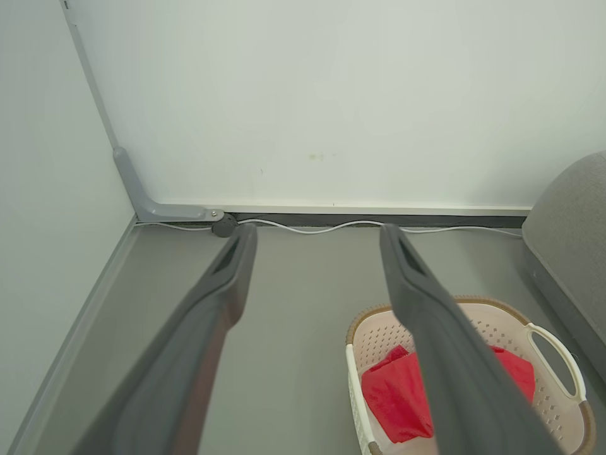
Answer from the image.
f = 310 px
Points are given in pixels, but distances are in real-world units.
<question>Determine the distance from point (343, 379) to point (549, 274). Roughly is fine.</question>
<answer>As the crow flies, point (343, 379) to point (549, 274) is 416 millimetres.</answer>
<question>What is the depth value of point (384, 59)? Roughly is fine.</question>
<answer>Point (384, 59) sits 522 millimetres from the camera.</answer>
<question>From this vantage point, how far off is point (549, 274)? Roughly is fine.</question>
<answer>In camera coordinates, point (549, 274) has a depth of 541 millimetres.</answer>
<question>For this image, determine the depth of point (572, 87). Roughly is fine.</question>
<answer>Looking through the camera, point (572, 87) is about 559 millimetres away.</answer>
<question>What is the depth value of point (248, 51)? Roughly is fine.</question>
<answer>Relative to the camera, point (248, 51) sits at a depth of 505 millimetres.</answer>
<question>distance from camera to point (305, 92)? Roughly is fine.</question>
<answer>From where the picture was taken, point (305, 92) is about 554 millimetres away.</answer>
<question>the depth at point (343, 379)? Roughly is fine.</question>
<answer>Relative to the camera, point (343, 379) sits at a depth of 490 millimetres.</answer>
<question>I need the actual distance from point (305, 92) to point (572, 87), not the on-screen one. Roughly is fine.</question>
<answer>The Euclidean distance from point (305, 92) to point (572, 87) measures 519 millimetres.</answer>
